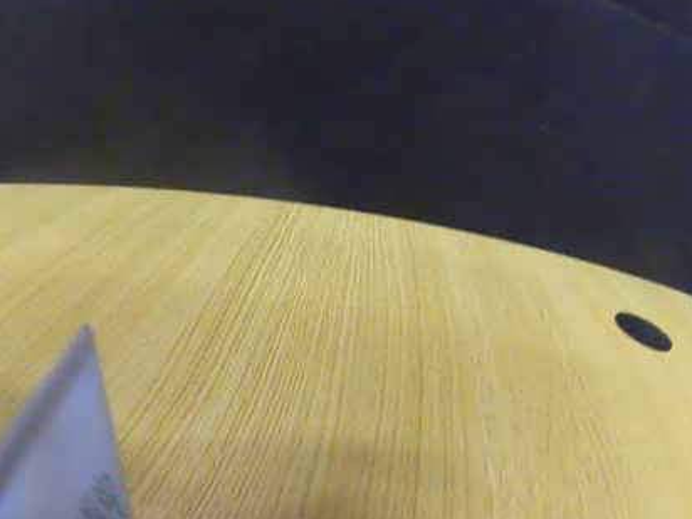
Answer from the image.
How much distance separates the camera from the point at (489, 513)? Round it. Estimated at 20 cm.
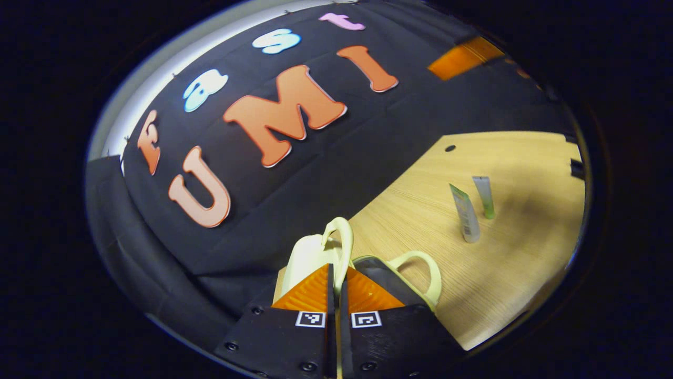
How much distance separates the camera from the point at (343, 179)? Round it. Estimated at 66 cm.
